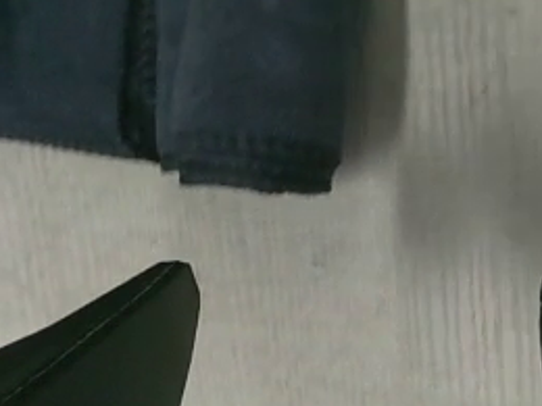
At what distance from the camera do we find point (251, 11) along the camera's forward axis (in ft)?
0.686

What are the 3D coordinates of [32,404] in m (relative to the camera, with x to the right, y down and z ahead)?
(-0.025, 0.021, 0.091)

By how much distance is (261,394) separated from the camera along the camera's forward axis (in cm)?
26.8

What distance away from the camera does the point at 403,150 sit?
0.237 metres

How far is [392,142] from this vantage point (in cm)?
23.7

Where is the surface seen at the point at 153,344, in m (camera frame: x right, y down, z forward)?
(-0.018, 0.022, 0.130)

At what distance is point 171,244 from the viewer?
0.273 m

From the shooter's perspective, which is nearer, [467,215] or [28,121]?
[467,215]

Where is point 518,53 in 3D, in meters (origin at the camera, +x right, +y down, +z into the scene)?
(0.068, -0.041, 0.219)

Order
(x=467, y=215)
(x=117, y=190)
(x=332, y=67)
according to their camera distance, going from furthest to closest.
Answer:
(x=117, y=190) > (x=467, y=215) > (x=332, y=67)

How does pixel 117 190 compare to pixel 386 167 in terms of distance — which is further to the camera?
pixel 117 190

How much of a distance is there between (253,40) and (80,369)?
0.125 meters

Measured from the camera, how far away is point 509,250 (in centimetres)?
22.8

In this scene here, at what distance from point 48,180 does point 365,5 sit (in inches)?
5.08

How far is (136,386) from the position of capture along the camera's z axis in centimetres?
12.3

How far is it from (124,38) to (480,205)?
11.9 centimetres

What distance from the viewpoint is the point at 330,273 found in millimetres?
252

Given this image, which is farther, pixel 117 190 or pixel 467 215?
pixel 117 190

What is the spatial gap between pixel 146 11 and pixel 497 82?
0.346 ft

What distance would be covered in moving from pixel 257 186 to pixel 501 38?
0.078 metres

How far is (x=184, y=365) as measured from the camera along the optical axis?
150mm

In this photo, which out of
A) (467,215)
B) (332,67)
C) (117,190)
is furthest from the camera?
(117,190)

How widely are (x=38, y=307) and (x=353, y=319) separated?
0.115 metres
